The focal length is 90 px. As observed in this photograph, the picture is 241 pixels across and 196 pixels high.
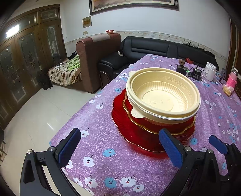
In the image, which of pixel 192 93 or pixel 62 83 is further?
pixel 62 83

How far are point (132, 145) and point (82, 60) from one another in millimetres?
1296

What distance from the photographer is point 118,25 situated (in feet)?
4.699

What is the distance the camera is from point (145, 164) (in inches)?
5.53

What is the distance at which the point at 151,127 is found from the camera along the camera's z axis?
0.439 ft

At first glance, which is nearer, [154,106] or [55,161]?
[55,161]

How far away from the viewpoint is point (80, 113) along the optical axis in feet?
0.798

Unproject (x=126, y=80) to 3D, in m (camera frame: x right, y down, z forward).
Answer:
(0.024, -0.082, 0.357)

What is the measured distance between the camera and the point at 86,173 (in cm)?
12.5

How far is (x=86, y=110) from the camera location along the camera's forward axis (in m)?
0.251

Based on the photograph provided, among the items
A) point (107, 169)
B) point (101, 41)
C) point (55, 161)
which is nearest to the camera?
point (55, 161)

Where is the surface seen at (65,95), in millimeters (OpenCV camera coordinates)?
(-1076, -102, 1591)

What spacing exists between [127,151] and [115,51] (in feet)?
5.683

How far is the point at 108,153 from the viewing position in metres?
0.163

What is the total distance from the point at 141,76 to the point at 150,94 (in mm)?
44

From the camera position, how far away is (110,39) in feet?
4.312

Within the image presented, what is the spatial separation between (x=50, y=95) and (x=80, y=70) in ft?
3.438
